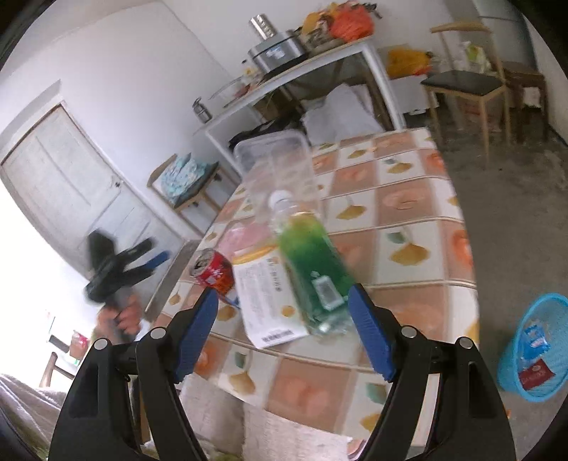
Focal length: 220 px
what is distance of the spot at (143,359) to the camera 2.4 inches
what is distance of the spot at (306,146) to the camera 9.8 inches
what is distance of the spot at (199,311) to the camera 3.7 inches
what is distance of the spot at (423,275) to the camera 8.6 inches
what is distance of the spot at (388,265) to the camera 10.2 inches
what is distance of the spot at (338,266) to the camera 8.6 inches
